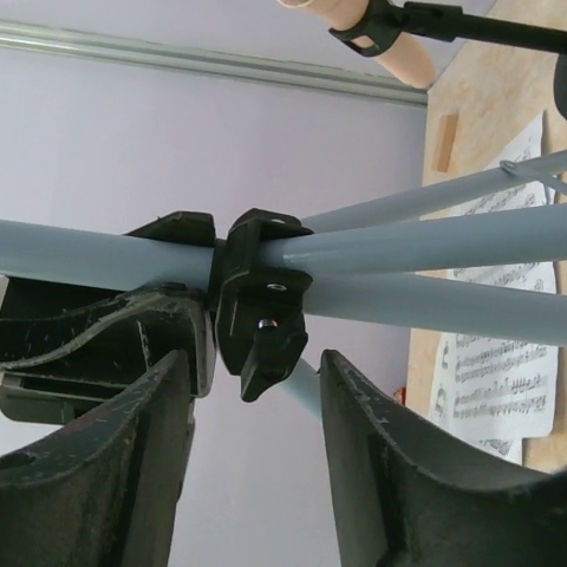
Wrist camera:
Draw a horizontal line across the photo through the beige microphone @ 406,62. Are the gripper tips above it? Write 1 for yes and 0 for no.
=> 0.
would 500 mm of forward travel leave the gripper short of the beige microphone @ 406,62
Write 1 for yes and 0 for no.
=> 0
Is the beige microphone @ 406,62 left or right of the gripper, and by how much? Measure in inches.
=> From here, 4.7 in to the right.
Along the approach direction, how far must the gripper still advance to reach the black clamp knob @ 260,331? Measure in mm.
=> Around 11 mm forward.
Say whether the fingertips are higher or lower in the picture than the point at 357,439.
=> The fingertips are higher in the picture.
